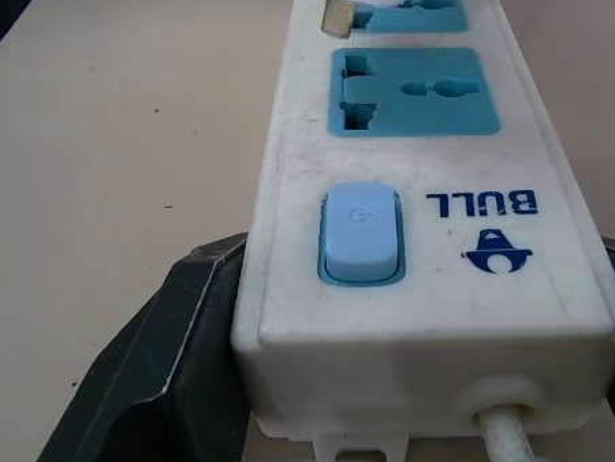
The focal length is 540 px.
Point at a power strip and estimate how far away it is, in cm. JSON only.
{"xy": [428, 286], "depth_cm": 7.4}
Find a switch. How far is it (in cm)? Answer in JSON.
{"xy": [361, 242], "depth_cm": 7.5}
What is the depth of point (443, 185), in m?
0.087
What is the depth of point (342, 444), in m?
0.084
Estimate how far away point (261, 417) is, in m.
0.078
